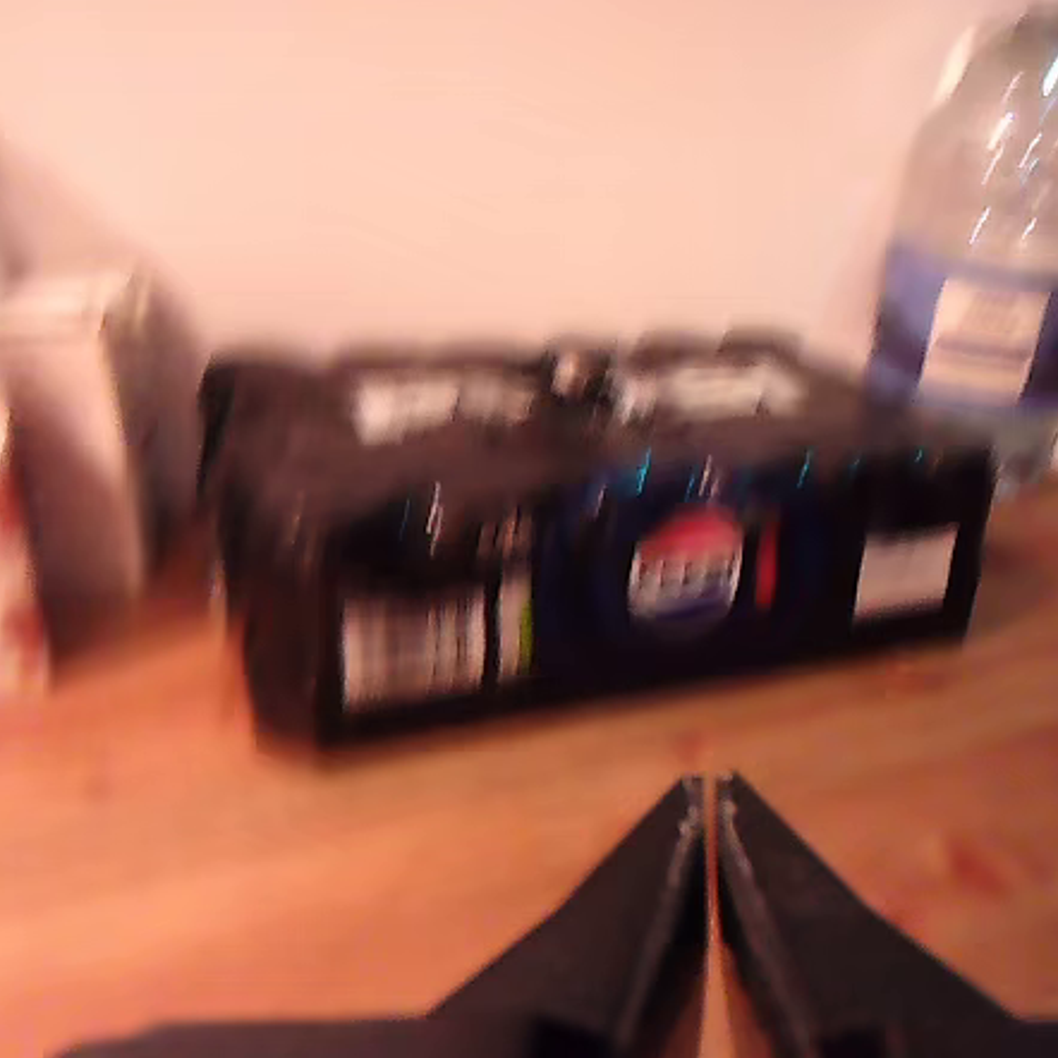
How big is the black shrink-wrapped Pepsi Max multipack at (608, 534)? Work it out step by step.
Actual span ≈ 38.3 cm
Endpoints: (218, 550), (984, 520)
Span in the image = √((984 − 218)² + (550 − 520)²) = 767 px
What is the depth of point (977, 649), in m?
0.62
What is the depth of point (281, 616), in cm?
44.2
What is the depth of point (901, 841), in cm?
46.7
